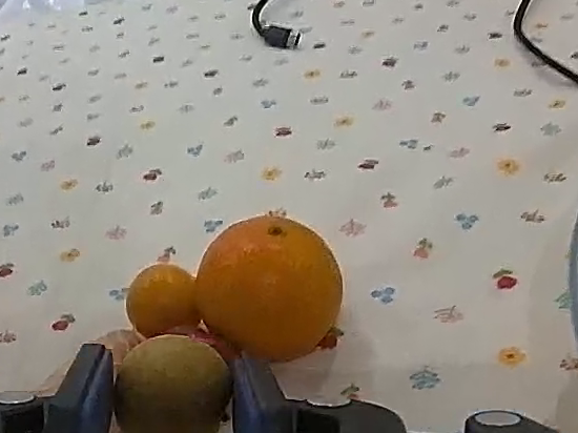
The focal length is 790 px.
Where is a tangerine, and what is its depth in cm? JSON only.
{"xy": [269, 282], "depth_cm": 20.6}
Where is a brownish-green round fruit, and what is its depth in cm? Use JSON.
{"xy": [176, 382], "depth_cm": 12.6}
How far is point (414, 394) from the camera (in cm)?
19.4
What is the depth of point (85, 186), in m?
0.33
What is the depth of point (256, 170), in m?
0.30
